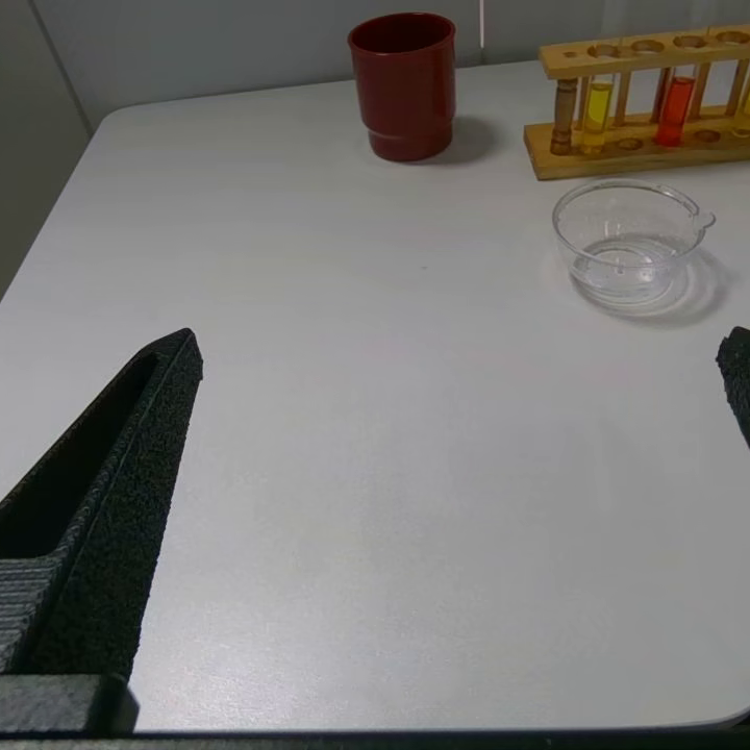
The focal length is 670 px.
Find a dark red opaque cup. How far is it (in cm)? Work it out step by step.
Location: (397, 118)
Edge pixels: (357, 86), (453, 86)
Apparent size = 453 - 357 = 96 px
True size ~ 7.3 cm
Distance from the camera = focal length * true size / apparent size = 670 * 7.3 / 96 = 50.9 cm
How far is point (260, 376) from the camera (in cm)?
39.3
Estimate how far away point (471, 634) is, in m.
0.278
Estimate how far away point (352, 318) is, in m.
0.420
